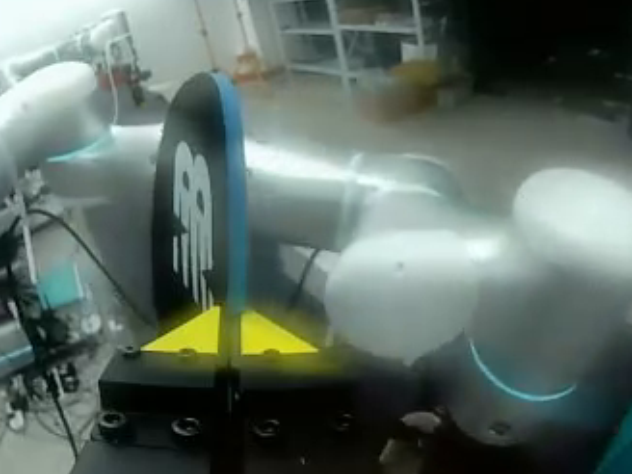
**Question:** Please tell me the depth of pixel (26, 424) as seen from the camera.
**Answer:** 1.36 meters.

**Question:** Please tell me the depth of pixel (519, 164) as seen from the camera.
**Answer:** 2.50 meters.

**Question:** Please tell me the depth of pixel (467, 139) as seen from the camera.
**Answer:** 2.89 meters.

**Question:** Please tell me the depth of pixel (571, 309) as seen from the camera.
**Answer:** 0.18 meters.

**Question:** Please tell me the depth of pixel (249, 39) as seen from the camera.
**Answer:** 4.56 meters.

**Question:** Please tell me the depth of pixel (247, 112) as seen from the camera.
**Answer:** 4.15 meters.

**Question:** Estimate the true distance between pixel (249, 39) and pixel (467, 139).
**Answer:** 3.10 meters.

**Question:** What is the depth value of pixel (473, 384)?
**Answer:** 0.25 meters.

